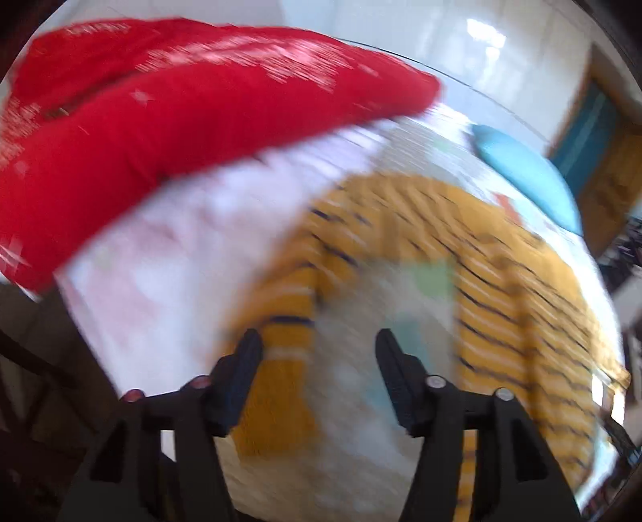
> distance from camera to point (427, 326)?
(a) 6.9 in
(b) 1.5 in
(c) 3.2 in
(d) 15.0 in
(a)
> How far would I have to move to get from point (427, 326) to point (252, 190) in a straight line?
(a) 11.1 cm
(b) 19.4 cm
(b)
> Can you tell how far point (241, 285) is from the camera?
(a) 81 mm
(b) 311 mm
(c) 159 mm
(c)
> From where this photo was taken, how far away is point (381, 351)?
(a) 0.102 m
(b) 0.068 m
(a)
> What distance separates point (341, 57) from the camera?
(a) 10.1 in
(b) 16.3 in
(a)
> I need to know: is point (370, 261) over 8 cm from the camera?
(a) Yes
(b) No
(a)
